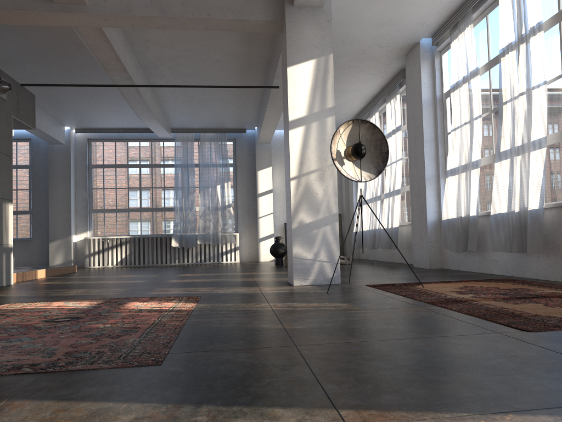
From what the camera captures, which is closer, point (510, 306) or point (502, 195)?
point (510, 306)

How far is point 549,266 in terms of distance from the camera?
18.2 ft

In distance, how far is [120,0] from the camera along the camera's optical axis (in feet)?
19.4

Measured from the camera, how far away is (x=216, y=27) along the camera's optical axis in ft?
20.8

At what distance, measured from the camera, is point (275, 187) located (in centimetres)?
1490

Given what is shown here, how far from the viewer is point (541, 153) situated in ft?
17.9

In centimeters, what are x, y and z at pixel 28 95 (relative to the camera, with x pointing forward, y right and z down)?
(853, -480, -221)

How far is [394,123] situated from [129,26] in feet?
20.1

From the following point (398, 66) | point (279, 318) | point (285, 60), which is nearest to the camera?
point (279, 318)

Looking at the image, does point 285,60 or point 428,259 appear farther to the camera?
point 428,259

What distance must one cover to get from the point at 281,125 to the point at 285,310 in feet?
36.2

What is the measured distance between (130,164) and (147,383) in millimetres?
13406

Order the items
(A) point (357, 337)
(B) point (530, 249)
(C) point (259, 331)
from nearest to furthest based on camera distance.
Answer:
(A) point (357, 337)
(C) point (259, 331)
(B) point (530, 249)

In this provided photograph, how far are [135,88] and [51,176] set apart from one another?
20.2ft

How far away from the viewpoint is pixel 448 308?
356 cm

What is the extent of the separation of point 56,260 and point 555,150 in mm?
12761

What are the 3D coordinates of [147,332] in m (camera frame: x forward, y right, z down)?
(2.94, -0.93, 0.67)

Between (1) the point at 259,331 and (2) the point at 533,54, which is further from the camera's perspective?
(2) the point at 533,54

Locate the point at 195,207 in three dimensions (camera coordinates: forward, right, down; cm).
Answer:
(1417, -311, -41)

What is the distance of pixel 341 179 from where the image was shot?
49.9 feet

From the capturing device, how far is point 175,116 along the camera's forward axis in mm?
12876

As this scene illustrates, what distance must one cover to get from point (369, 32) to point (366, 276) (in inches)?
160

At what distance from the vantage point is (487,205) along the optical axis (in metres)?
7.06
